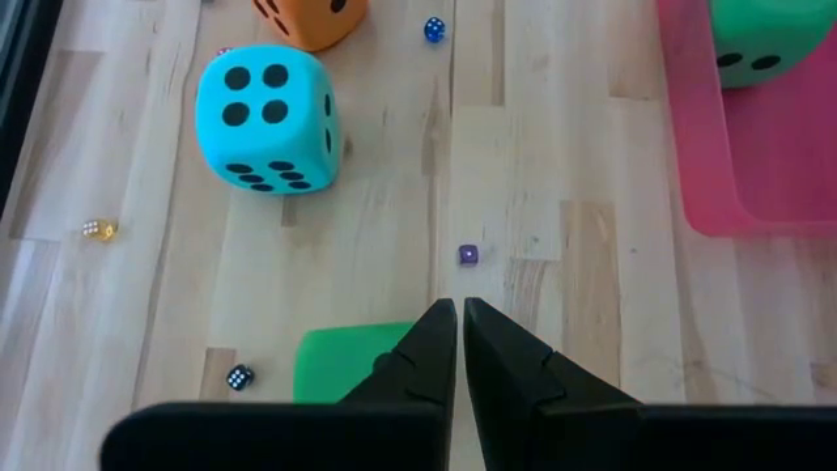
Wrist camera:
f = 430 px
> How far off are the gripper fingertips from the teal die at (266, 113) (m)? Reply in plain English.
Distance from the fingertips to the teal die at (266, 113): 0.216 m.
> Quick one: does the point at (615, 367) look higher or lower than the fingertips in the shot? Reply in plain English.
The point at (615, 367) is lower in the shot.
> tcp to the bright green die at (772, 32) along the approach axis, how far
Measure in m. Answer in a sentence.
Looking down the gripper's axis, the fingertips are behind the bright green die at (772, 32) by 0.218 m.
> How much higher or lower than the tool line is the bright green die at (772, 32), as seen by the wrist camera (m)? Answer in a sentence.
The vertical component of the bright green die at (772, 32)'s offset from the gripper axis, in the wrist image, is 0.090 m up.
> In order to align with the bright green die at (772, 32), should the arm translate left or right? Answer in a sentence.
Horizontally, the bright green die at (772, 32) is offset from the gripper to the right.
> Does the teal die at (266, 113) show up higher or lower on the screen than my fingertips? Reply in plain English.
The teal die at (266, 113) is higher in the image.
